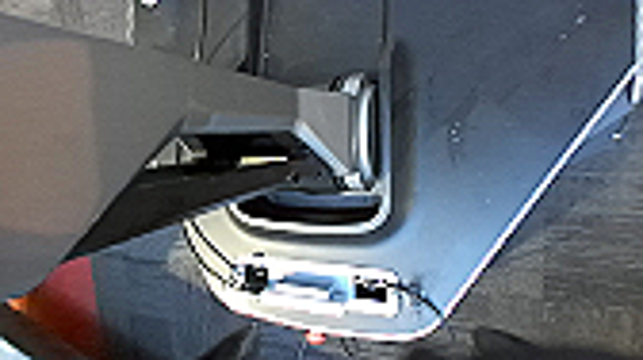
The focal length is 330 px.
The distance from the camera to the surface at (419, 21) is 399 mm.
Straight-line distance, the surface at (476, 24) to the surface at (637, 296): 574 mm.
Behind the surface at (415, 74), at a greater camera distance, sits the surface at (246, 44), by 87 mm.
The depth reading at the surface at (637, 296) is 579 mm.
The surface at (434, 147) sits 396 mm from the camera.
